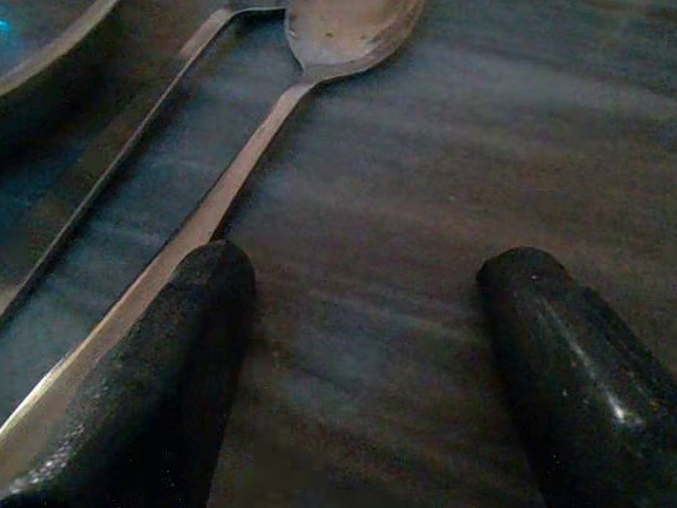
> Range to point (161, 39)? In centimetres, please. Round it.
14 cm
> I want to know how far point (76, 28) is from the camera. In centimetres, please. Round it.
10 cm
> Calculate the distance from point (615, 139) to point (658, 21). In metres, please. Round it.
0.05 m
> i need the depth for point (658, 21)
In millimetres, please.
140 mm
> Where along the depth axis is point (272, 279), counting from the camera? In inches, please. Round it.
4 in
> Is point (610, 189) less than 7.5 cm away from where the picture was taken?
No
